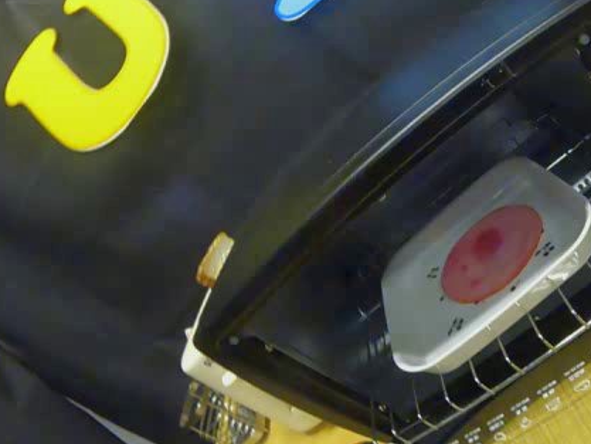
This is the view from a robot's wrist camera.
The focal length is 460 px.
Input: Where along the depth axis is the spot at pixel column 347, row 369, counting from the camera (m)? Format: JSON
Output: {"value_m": 0.279}
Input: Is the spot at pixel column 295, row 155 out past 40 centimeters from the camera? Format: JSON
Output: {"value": true}
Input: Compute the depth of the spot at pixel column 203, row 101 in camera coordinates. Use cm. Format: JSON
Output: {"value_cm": 67.4}
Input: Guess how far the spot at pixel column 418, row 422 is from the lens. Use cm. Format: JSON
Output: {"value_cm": 25.0}
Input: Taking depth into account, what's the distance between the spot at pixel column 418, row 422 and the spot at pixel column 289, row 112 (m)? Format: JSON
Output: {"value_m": 0.523}
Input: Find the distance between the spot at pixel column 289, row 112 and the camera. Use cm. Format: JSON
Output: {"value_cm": 65.9}
